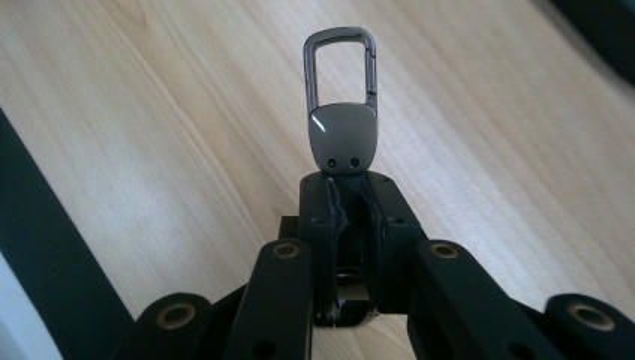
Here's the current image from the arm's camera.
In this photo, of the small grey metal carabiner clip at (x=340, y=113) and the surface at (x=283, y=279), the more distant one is the small grey metal carabiner clip at (x=340, y=113).
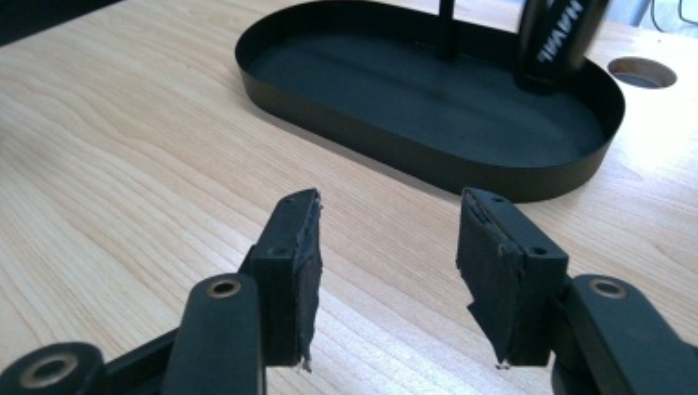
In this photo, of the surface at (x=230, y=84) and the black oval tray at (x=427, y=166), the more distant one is the surface at (x=230, y=84).
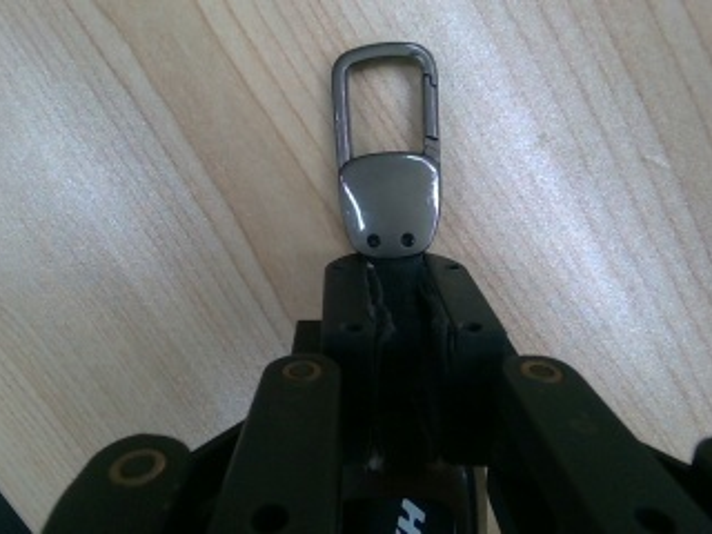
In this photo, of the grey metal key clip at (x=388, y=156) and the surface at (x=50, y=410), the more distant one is the surface at (x=50, y=410).
